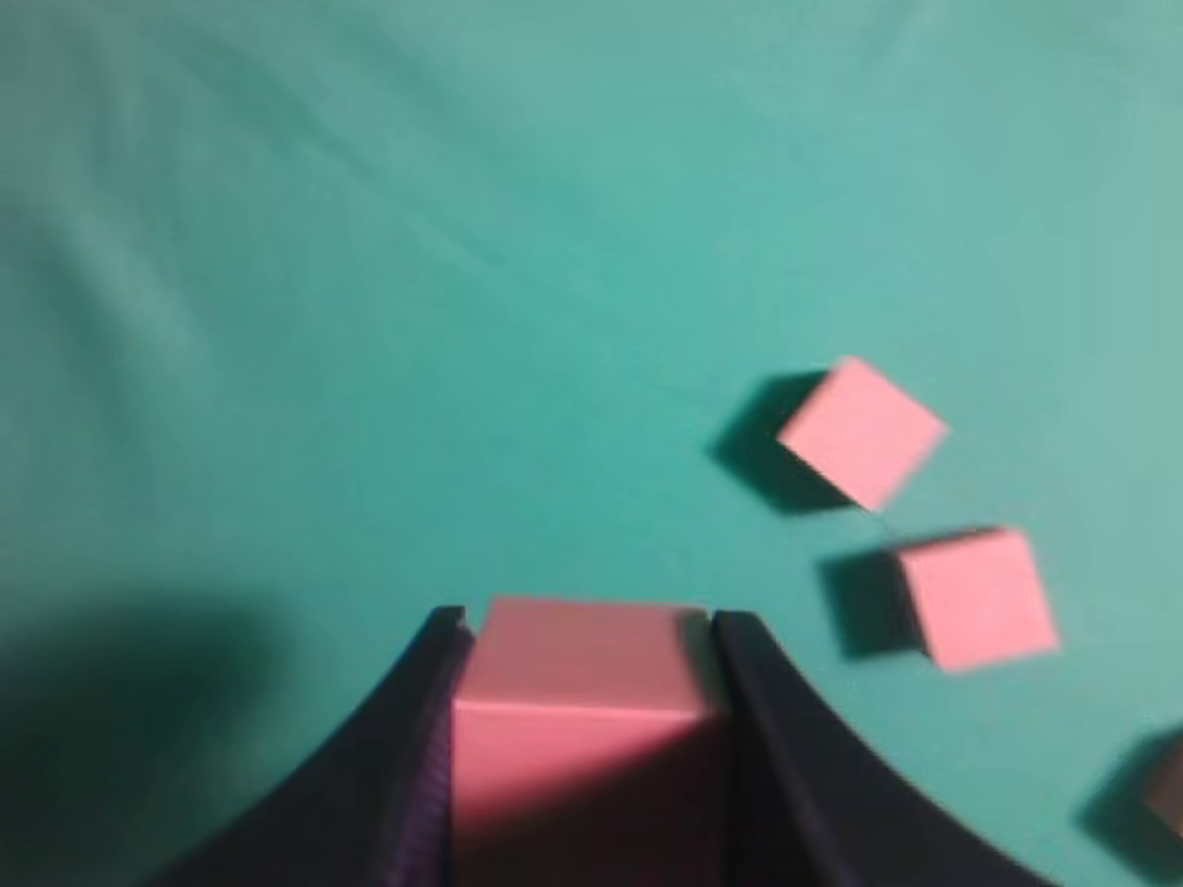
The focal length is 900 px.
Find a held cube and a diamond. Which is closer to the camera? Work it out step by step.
Held cube: at (583, 710), depth ≈ 9.2 cm
Diamond: at (864, 431), depth ≈ 23.7 cm
Depths: 9.2 < 23.7
Answer: held cube
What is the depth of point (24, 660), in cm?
29.8
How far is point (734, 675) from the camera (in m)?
0.098
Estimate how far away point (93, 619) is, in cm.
29.7
